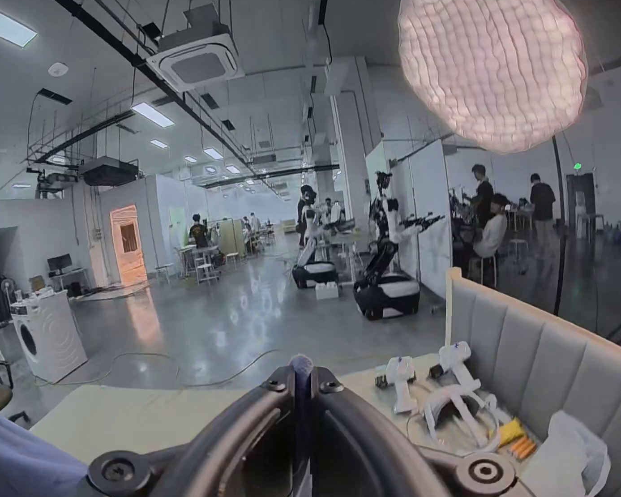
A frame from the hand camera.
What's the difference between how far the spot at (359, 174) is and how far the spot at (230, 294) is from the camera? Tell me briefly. 1.52 m more distance.
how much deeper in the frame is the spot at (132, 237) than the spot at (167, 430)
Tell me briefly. About 5.55 m further away.
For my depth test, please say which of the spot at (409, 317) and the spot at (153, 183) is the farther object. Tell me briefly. That would be the spot at (153, 183).
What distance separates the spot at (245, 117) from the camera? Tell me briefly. The camera is 7.44 m from the spot at (245, 117).
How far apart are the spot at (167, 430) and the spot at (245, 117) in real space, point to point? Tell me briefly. Straight line: 8.52 m.
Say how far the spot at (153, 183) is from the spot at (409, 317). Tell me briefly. Close to 6.90 m.
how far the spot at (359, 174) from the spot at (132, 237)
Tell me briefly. Around 6.49 m.
